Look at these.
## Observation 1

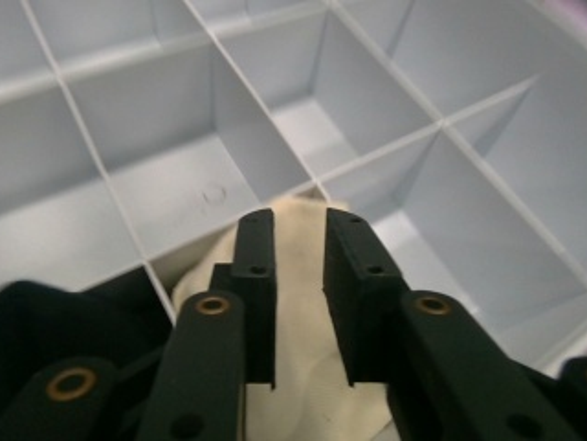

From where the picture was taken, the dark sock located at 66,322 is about 0.080 metres away.
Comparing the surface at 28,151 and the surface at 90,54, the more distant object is the surface at 90,54.
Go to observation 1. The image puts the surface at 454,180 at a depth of 0.168 metres.
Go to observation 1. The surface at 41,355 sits 0.077 metres from the camera.
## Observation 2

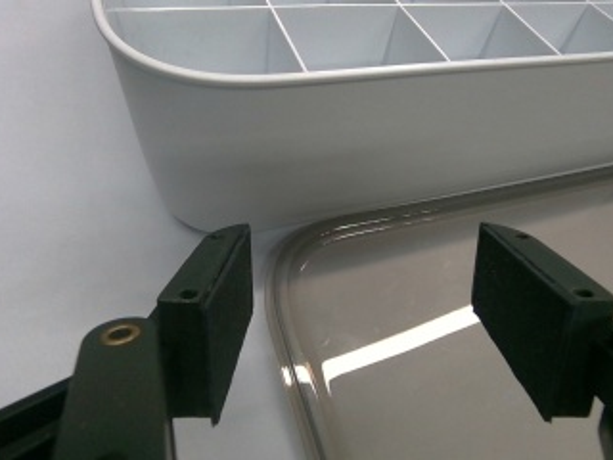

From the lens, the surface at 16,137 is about 0.187 metres away.
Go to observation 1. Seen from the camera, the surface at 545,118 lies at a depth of 0.188 metres.
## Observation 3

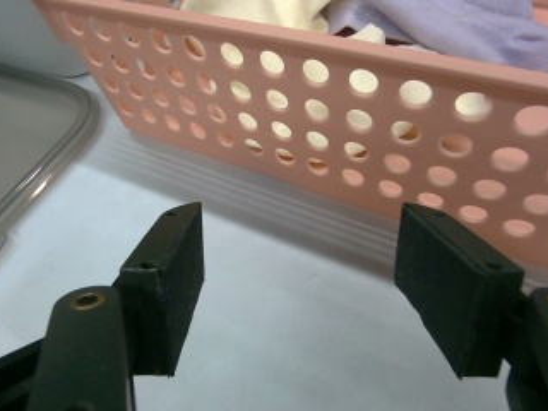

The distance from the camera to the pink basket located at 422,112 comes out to 0.108 metres.
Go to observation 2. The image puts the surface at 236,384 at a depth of 0.136 metres.
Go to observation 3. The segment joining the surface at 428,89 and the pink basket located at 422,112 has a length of 0.006 metres.
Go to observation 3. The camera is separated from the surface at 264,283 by 0.151 metres.
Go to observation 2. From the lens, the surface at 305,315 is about 0.153 metres away.
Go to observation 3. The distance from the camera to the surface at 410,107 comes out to 0.108 metres.
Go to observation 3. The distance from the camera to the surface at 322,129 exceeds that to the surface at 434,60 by 0.040 metres.
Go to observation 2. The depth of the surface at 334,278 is 0.164 metres.
